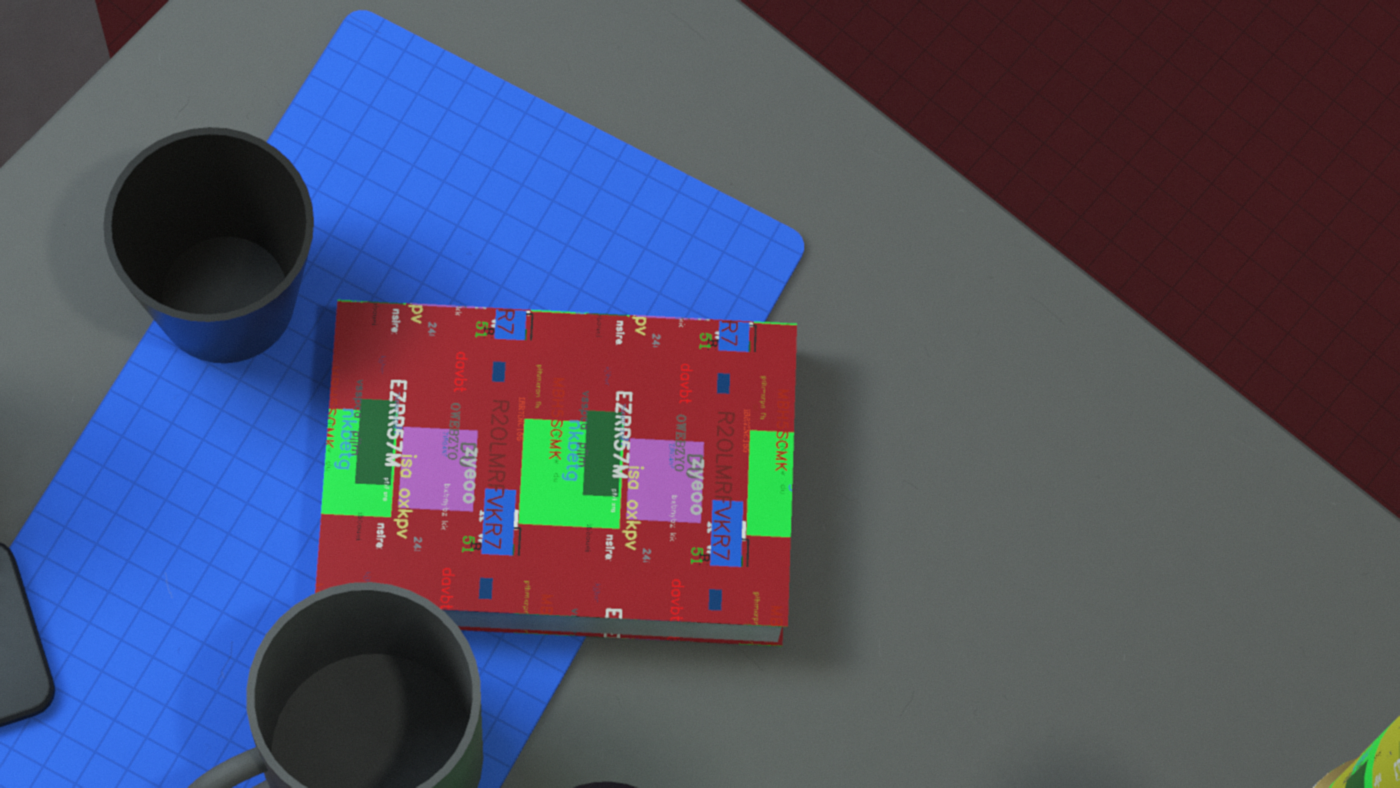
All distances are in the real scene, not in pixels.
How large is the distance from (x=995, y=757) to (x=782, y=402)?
6.47 inches

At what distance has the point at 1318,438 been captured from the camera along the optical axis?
7.967ft

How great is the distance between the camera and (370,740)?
137.5 cm

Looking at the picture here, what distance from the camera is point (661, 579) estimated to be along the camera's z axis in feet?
4.512

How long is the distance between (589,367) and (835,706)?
0.548ft

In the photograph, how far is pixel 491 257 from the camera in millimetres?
1448

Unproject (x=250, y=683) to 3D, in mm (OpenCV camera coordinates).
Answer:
(-165, 106, 1286)

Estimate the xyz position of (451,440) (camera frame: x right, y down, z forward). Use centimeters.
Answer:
(-9.8, 1.8, 139.0)

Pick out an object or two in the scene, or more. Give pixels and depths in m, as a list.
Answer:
- cup (212,240): 1.440 m

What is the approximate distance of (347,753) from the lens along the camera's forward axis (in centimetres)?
137.3

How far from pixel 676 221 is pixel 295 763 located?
0.905 feet

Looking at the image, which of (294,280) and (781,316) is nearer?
(294,280)

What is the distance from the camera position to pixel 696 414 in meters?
1.398

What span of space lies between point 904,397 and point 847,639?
0.106 m

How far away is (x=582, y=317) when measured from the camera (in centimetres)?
140.9

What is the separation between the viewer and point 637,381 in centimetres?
140.2
